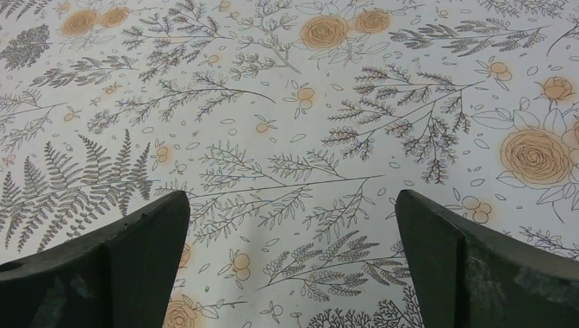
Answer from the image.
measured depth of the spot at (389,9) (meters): 0.305
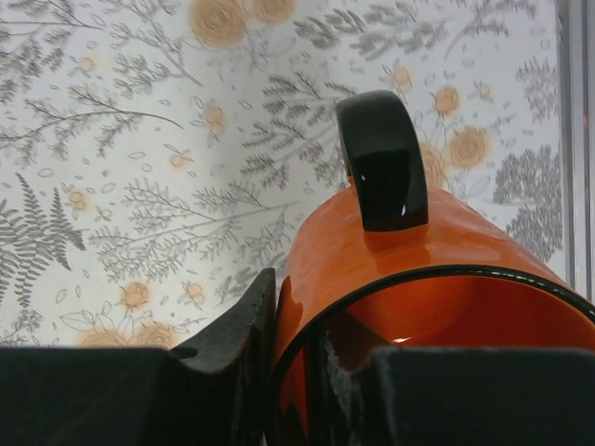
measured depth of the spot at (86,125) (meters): 0.283
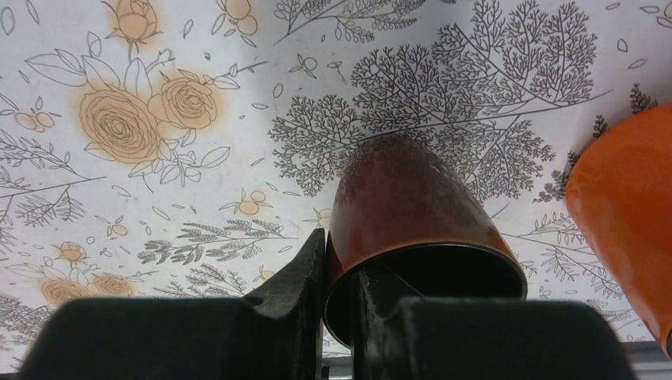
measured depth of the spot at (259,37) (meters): 0.146
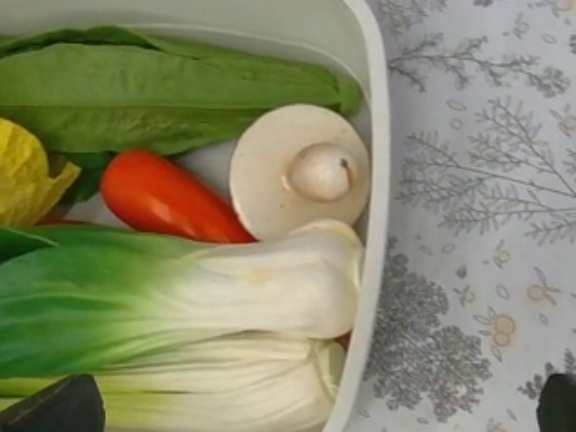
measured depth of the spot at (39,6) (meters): 0.482
